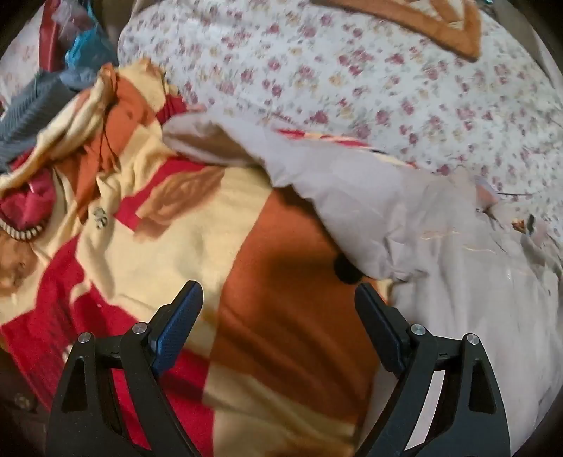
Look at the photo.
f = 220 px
From the viewpoint of this photo, the spot at <320, 124> is 34.2 centimetres away.
The camera is separated from the spot at <172, 252> by 15.7 centimetres.
The estimated depth of the spot at <301, 399> from the camera is 10.1 centimetres.
A straight line from the spot at <225, 332> to the spot at <430, 167> would be 41.3 centimetres long.
From where the picture was taken, the spot at <225, 332> is about 12.7 centimetres away.
The picture puts the spot at <430, 167> at a depth of 32.0 centimetres.
Depth comparison of the spot at <248, 226> and the spot at <421, 259>: the farther is the spot at <248, 226>.
